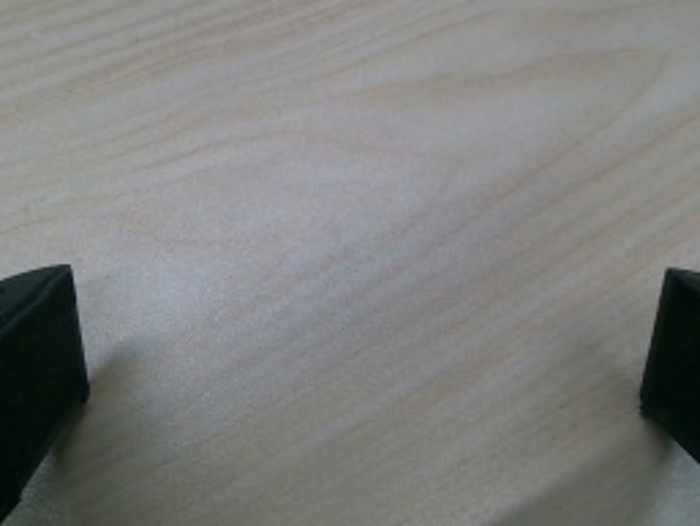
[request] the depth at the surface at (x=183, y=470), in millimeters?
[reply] 94mm
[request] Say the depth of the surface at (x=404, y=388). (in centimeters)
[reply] 10.2cm
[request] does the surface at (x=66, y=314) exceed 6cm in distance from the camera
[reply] yes
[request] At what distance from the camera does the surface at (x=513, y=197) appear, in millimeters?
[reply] 120mm
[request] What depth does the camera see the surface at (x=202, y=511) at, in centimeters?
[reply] 9.2cm
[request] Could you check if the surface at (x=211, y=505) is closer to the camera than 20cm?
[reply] yes
